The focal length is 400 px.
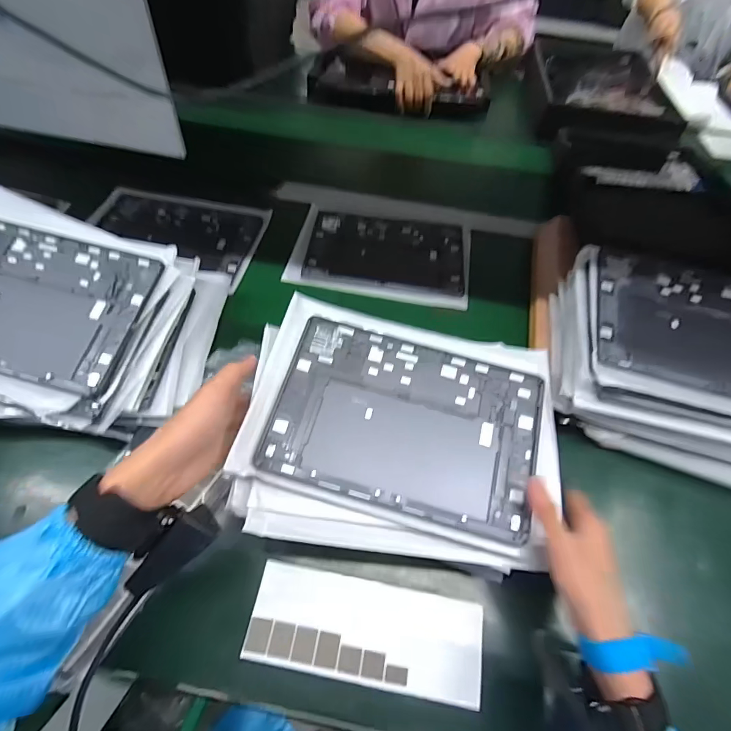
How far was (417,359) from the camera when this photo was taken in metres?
0.423

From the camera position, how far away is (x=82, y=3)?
19.74 inches

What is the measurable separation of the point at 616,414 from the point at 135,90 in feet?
2.513

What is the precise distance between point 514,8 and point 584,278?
0.963 m

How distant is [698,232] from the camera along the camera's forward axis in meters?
0.703

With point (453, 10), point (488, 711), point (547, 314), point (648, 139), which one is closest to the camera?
point (488, 711)

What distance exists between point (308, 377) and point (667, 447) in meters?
0.416

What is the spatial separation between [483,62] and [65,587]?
4.245ft

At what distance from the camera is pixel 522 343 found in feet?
1.893

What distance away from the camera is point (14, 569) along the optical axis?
25.0cm

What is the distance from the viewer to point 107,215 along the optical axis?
67.3cm

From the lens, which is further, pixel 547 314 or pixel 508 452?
pixel 547 314

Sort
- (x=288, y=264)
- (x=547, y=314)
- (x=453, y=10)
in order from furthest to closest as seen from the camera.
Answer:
(x=453, y=10), (x=288, y=264), (x=547, y=314)

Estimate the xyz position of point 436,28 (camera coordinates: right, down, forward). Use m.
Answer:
(0.191, -0.904, 1.069)

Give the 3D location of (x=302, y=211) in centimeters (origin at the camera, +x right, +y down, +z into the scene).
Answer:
(-11.1, -27.2, 70.6)

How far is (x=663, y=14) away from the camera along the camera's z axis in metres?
0.996

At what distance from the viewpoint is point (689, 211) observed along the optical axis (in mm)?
706

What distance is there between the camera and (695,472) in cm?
47.4

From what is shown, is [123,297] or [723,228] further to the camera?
[723,228]

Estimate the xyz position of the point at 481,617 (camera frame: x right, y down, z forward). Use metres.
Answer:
(0.114, 0.247, 0.396)

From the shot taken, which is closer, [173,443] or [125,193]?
[173,443]

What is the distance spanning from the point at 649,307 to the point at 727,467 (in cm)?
20.3

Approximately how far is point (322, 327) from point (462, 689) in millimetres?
368
